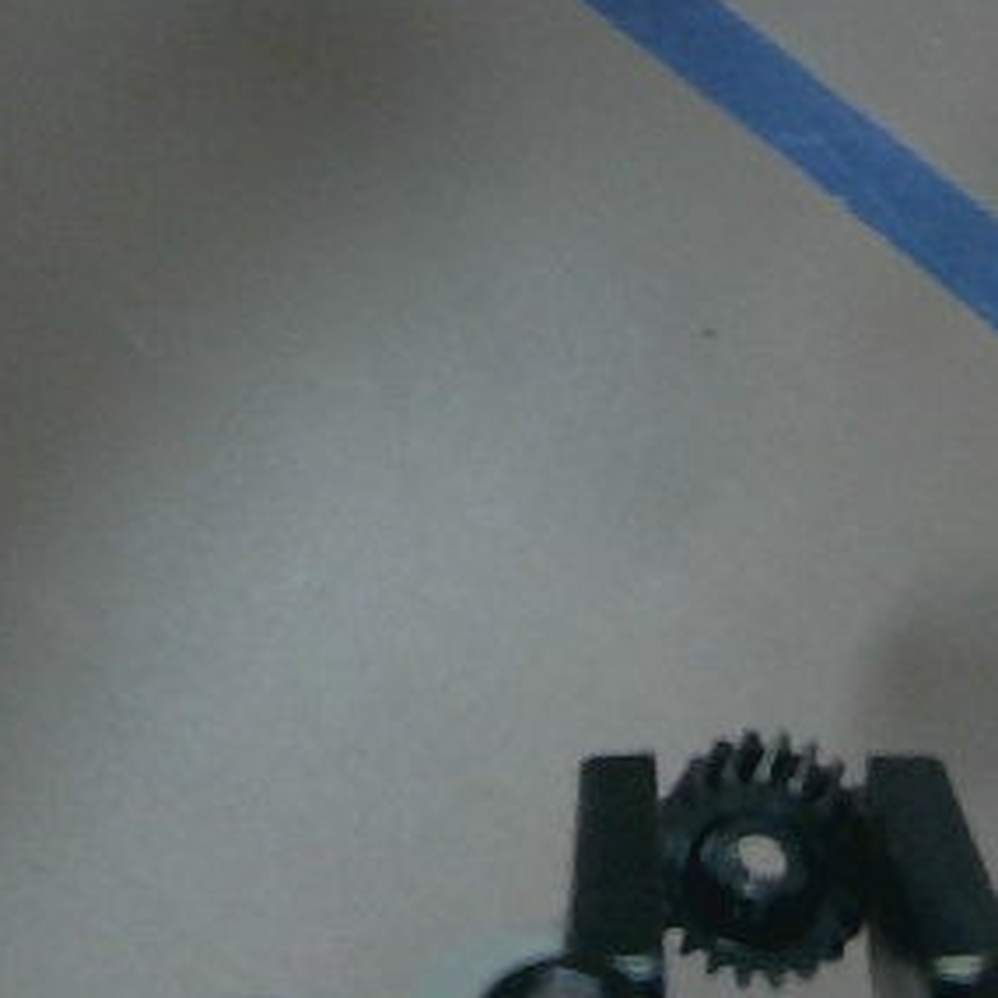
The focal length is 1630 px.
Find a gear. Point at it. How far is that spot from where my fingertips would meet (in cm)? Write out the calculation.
Where the fingertips would meet: at (760, 859), depth ≈ 16.0 cm
Gear: at (761, 817), depth ≈ 16.1 cm
Ahead = object depth - fingertip depth = 16.1 - 16.0 = 0.1 cm
Right of the fingertips ≈ 0.0 cm
Down from the fingertips ≈ -0.4 cm
Straight-line distance = √(ahead² + right² + down²) = √(0.1² + 0.0² + (-0.4)²) = 0.4 cm
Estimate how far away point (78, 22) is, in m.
0.206
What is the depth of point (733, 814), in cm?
16.2
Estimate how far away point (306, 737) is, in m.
0.205
